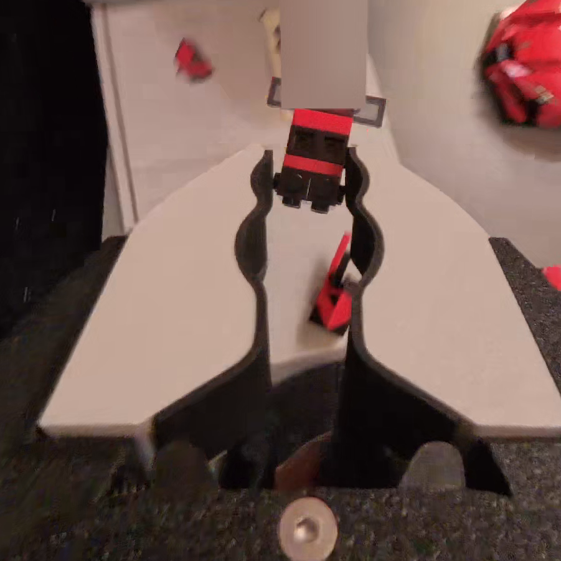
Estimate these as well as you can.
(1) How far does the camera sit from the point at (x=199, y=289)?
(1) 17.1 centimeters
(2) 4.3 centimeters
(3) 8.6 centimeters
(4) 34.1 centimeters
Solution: 3
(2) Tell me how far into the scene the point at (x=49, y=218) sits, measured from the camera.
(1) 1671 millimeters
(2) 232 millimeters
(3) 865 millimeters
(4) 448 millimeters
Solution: 2
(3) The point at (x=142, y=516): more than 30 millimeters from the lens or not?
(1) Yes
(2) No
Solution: 1
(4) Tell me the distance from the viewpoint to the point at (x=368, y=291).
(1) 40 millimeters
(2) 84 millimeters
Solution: 2
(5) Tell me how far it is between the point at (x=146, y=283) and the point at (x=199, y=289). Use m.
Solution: 0.009 meters
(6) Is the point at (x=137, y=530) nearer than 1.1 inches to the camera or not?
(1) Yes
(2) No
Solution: 2
